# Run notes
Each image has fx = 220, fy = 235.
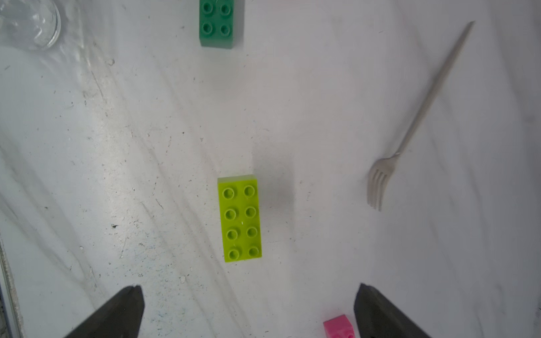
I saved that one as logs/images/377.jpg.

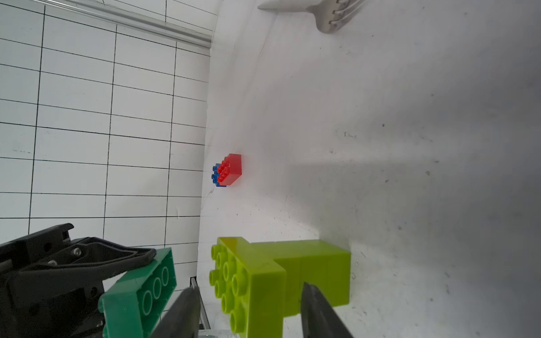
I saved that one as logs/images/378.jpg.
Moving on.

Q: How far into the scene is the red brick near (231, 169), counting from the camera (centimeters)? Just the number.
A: 33.8
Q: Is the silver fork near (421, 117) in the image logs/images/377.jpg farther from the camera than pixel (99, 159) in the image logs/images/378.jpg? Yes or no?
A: No
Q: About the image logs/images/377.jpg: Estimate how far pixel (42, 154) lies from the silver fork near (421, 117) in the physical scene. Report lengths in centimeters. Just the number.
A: 41.8
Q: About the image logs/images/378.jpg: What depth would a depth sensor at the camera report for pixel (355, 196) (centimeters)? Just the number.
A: 14.9
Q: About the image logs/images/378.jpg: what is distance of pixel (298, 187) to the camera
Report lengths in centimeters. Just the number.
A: 20.5
